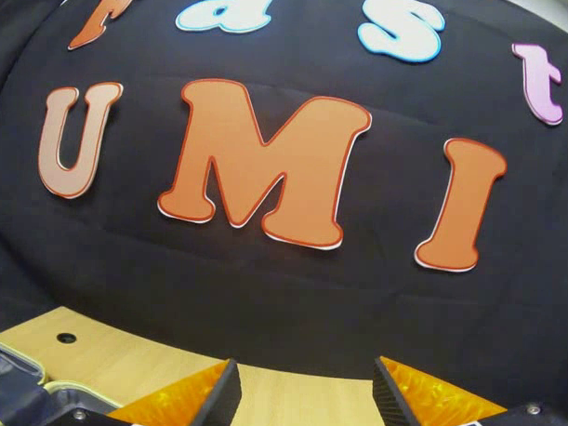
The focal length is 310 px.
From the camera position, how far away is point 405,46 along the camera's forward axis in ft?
1.60

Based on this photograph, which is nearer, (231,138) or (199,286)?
(231,138)

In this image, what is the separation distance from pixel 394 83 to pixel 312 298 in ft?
1.66

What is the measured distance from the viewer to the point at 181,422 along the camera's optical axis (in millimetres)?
77

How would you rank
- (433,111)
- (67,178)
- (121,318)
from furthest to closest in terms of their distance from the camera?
(121,318) > (67,178) > (433,111)

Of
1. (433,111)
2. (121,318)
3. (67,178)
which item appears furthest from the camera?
(121,318)

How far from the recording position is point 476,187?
50.5cm

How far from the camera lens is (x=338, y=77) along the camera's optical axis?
0.51m

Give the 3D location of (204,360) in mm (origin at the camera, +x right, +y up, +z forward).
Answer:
(-198, -395, 615)

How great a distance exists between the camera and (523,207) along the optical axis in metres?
0.50

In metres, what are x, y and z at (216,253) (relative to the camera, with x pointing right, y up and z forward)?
(-0.131, -0.087, 0.558)

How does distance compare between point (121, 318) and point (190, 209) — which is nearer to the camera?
point (190, 209)

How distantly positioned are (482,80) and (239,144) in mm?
540

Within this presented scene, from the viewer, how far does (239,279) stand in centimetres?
56.5

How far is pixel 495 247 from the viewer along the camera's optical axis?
20.38 inches

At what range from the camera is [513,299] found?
20.69 inches

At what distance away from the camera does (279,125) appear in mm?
515

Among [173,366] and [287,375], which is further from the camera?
[287,375]

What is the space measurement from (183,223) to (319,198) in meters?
0.26

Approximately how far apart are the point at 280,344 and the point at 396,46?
0.77m

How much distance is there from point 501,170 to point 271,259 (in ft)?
1.71

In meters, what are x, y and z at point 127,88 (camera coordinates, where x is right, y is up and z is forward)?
(-0.345, 0.313, 0.536)

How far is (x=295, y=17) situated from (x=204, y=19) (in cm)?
20.3
